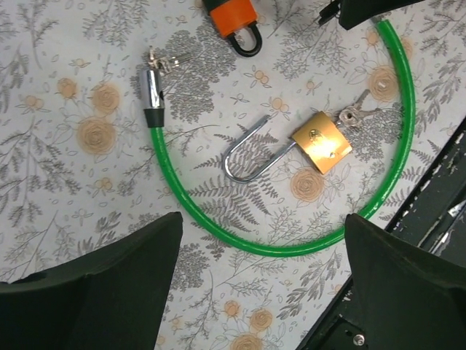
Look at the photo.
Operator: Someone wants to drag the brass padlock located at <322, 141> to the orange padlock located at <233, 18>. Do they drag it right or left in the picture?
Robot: left
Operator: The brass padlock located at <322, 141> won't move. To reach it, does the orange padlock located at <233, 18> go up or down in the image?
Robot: down
